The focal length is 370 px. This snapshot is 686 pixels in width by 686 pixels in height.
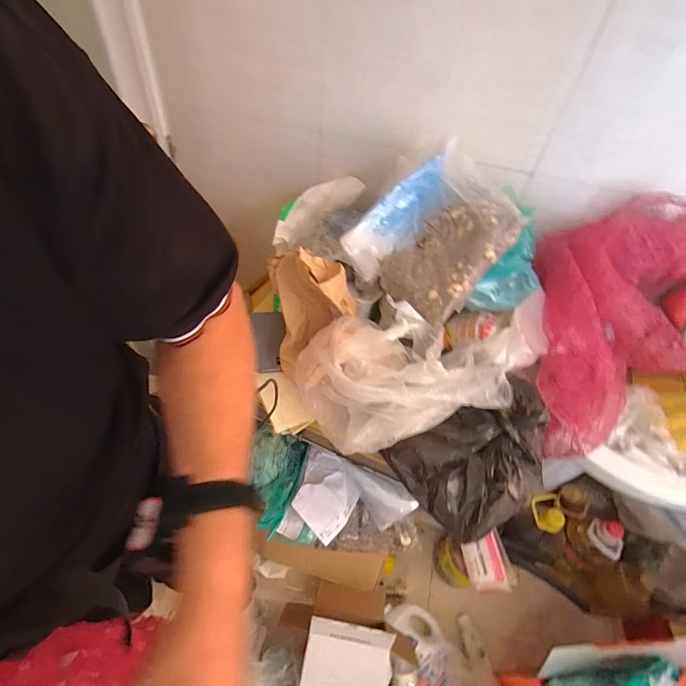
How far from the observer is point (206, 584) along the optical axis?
0.799 ft

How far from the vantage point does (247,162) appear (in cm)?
91.1

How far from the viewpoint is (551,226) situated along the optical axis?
790mm

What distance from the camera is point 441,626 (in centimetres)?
116.8

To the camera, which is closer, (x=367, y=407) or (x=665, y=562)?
(x=367, y=407)

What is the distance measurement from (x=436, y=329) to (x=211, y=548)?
47.5 cm

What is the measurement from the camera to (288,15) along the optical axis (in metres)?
0.705

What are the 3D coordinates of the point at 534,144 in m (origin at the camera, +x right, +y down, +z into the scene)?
(0.364, -0.379, 0.704)

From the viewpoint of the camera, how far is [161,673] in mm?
218

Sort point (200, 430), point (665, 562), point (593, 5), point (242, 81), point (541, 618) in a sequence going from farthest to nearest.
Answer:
1. point (541, 618)
2. point (665, 562)
3. point (242, 81)
4. point (593, 5)
5. point (200, 430)

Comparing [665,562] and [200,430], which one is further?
[665,562]

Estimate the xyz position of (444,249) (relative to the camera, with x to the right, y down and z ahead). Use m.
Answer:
(0.172, -0.159, 0.627)

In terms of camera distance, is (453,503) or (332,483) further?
(332,483)

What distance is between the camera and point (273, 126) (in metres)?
0.821

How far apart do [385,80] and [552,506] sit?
1224 mm

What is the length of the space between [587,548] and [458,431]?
2.896 feet

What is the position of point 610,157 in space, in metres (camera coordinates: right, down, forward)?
(0.493, -0.341, 0.680)

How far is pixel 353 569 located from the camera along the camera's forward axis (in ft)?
3.367

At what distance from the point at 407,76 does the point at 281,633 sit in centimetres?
140.0

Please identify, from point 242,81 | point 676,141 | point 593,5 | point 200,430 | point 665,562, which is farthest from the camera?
point 665,562

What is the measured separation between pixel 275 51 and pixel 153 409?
0.732m

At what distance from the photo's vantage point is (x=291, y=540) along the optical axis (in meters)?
0.830

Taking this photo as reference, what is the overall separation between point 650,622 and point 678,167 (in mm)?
1303
